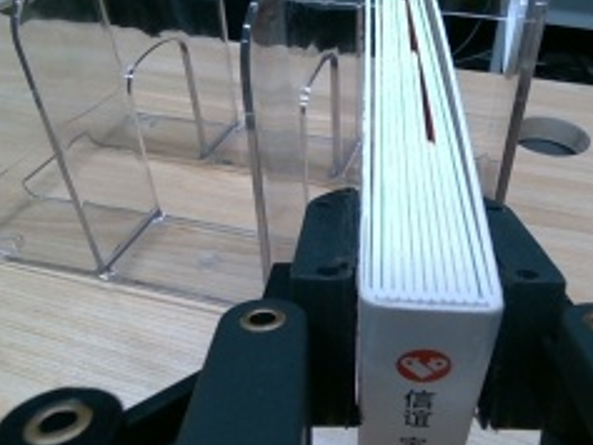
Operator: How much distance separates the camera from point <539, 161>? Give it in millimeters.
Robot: I'd say 308 millimeters.
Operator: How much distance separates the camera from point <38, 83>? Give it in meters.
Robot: Roughly 0.195 meters.
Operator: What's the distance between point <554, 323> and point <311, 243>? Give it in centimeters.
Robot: Estimated: 3.8 centimeters.
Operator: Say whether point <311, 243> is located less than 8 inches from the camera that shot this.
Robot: Yes
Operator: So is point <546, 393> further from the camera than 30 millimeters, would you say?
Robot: Yes
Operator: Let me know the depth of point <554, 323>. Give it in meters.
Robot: Roughly 0.073 meters.
